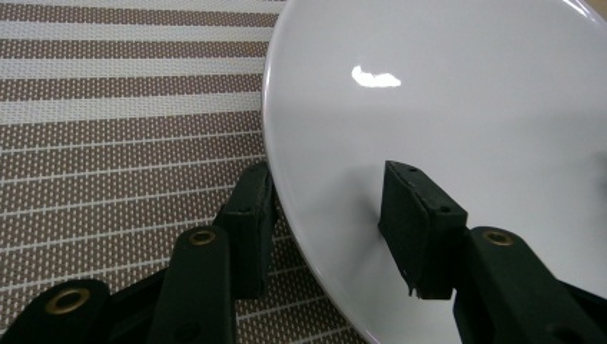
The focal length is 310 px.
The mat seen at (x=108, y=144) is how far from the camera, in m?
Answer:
It's 0.127 meters away.
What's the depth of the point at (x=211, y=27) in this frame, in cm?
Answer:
Depth: 16.7 centimeters.
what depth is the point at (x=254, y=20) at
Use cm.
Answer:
Somewhere near 17.6 centimeters.
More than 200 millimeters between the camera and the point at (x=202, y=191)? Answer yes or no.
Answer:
No
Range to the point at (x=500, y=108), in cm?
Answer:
I'd say 14.7 centimeters.
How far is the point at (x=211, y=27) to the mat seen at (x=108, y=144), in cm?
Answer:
Approximately 8.3 centimeters.
